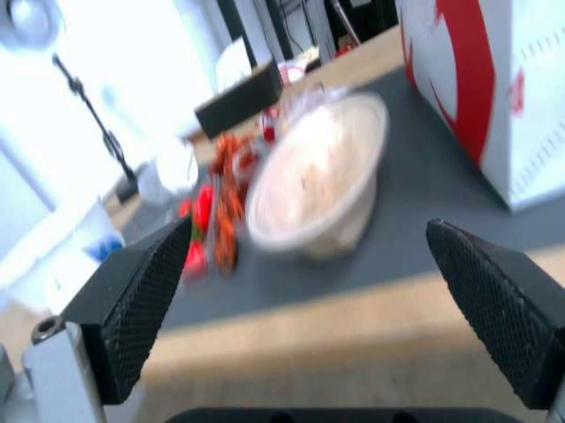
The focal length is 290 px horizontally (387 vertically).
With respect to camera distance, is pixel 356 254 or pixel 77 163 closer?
pixel 356 254

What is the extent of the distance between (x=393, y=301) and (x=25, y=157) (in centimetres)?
139.5

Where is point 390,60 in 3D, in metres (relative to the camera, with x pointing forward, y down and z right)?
(0.572, -0.229, 0.217)

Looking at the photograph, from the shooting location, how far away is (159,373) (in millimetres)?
318

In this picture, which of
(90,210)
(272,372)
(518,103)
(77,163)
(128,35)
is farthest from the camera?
(77,163)

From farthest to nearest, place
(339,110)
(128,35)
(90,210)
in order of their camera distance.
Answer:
1. (128,35)
2. (90,210)
3. (339,110)

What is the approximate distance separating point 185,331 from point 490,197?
0.331 meters

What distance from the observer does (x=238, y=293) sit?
1.092ft

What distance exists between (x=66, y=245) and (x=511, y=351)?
64.2 cm

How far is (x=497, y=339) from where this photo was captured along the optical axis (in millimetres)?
83

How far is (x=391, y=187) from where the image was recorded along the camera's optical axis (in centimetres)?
32.2

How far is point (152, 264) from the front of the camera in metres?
0.090

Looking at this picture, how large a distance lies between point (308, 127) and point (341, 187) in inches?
3.31

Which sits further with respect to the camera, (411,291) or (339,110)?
(339,110)

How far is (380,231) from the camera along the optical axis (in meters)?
0.289

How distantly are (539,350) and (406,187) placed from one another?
25.5 centimetres

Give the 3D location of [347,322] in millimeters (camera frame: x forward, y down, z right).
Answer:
(242, 70, 55)

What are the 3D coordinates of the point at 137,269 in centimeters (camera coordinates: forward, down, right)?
(8.5, 1.3, -4.3)

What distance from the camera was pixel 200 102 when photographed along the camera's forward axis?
86.3cm

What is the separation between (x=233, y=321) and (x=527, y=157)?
0.277 metres

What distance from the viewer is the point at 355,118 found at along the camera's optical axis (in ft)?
1.121

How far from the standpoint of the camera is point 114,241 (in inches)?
19.96

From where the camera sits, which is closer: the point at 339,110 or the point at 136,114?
the point at 339,110
